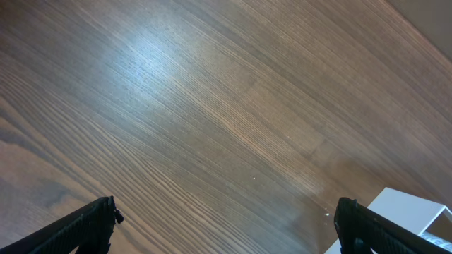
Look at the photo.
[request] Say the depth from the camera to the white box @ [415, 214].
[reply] approximately 13.6 inches
